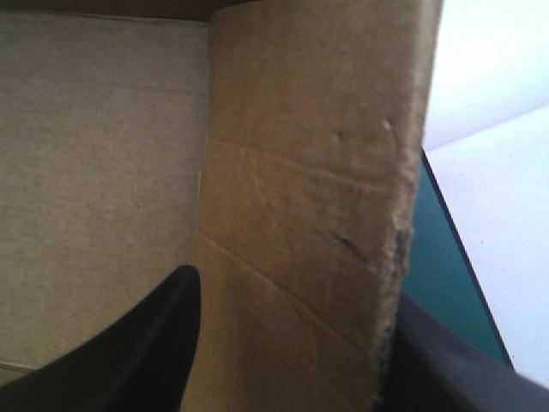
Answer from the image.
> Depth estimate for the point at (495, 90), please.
~226 mm
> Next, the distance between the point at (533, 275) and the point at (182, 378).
~202 mm
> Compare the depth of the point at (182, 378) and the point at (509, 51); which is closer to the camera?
The point at (182, 378)
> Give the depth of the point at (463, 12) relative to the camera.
~224 mm
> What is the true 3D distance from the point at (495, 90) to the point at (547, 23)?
~41 mm
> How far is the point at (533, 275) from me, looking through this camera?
~227 mm
